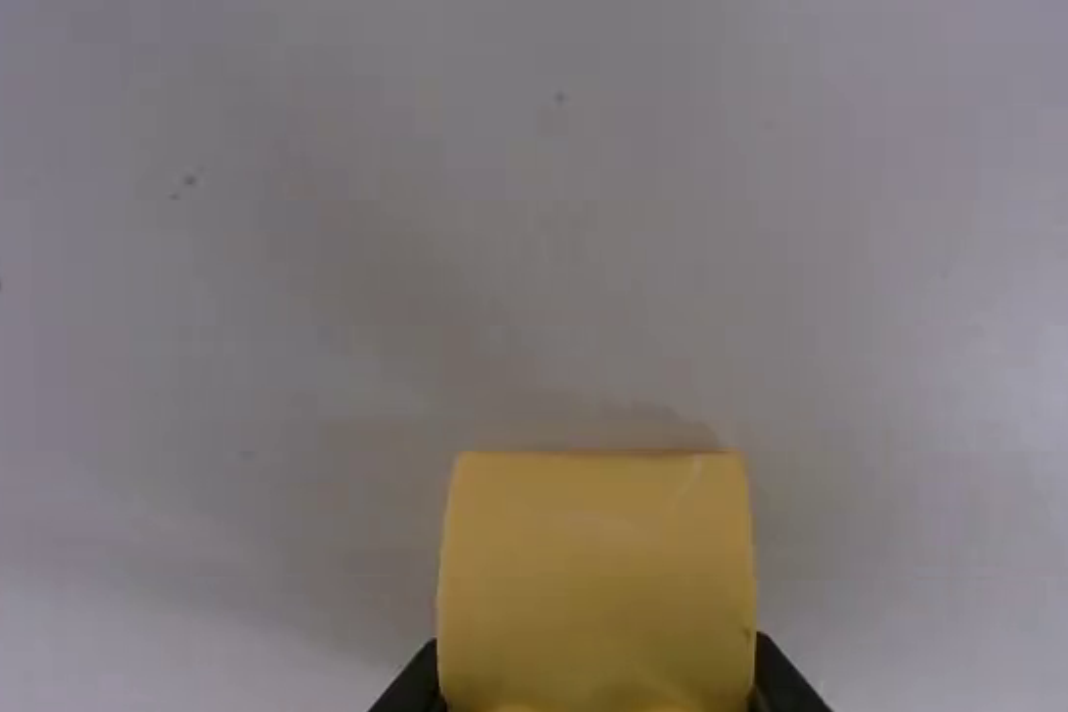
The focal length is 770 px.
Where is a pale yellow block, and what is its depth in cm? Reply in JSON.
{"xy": [596, 585], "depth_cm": 7.7}
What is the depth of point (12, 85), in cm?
6.5
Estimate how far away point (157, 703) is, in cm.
10.4
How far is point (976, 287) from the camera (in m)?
0.08
